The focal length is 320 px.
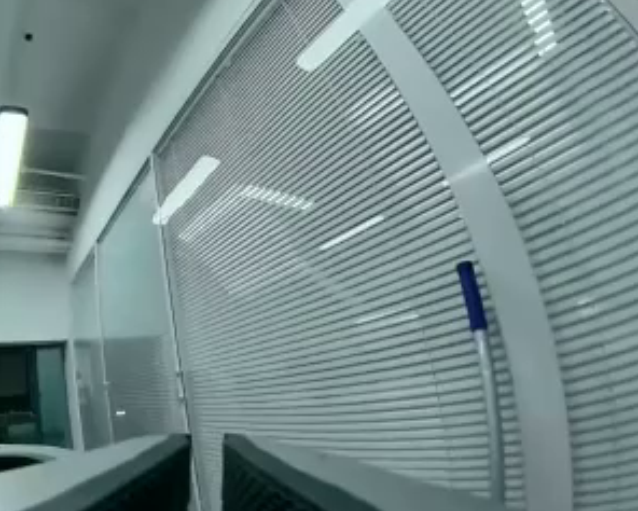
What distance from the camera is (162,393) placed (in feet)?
4.554

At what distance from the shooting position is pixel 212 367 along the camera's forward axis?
1.170 metres

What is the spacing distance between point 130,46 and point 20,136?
110.8cm

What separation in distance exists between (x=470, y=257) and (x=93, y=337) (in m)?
2.747

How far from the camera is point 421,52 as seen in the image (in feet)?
2.454

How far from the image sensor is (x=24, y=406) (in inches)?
95.32

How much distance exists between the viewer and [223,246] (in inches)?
46.60

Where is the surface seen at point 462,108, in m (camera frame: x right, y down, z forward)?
(0.321, -0.308, 0.699)

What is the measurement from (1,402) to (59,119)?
10.687ft

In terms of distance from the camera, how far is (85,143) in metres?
2.691

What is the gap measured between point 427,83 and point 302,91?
402 millimetres

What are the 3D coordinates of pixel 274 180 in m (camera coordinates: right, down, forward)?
(-0.135, -0.245, 1.046)

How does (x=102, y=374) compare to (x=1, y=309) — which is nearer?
(x=102, y=374)

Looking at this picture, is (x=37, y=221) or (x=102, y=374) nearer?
(x=102, y=374)

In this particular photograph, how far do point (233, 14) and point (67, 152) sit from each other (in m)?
2.693

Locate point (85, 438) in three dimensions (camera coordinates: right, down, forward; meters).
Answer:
(-2.263, 1.939, 2.419)

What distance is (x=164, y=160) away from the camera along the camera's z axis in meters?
1.555

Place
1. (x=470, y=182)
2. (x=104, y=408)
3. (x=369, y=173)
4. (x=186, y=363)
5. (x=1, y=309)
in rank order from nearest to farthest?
(x=470, y=182) < (x=369, y=173) < (x=186, y=363) < (x=104, y=408) < (x=1, y=309)

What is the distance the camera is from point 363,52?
2.797 ft

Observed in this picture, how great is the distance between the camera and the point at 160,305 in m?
1.452

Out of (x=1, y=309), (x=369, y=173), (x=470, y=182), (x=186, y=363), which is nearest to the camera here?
(x=470, y=182)

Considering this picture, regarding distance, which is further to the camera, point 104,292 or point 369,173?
point 104,292

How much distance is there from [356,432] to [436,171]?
2.130 feet
